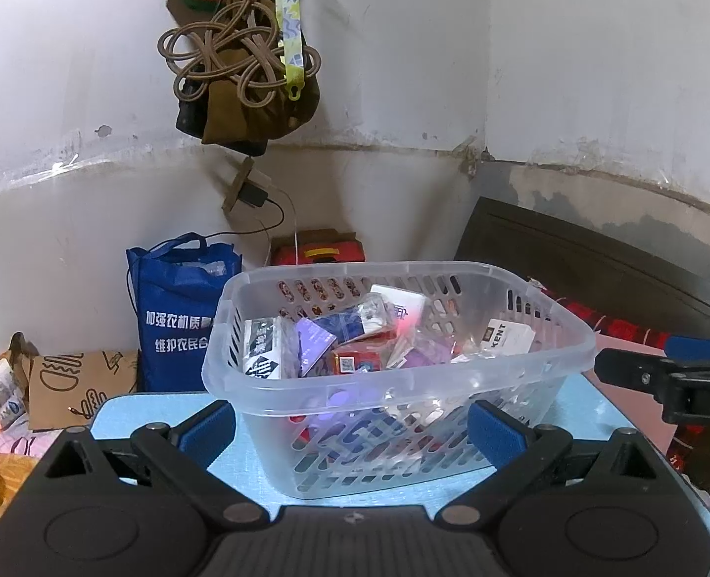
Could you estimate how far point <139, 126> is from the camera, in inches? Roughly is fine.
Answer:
About 26 in.
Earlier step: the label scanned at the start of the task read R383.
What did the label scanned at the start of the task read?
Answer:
The label read R383.
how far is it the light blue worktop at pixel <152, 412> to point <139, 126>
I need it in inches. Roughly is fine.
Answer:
About 26 in.
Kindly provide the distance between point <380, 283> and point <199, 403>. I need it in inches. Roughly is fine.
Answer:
About 9 in.
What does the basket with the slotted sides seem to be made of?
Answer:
It seems to be made of clear, translucent plastic.
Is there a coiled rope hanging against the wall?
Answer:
Yes, a coiled tan rope is hanging against the wall.
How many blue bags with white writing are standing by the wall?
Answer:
There is one blue bag with white writing by the wall.
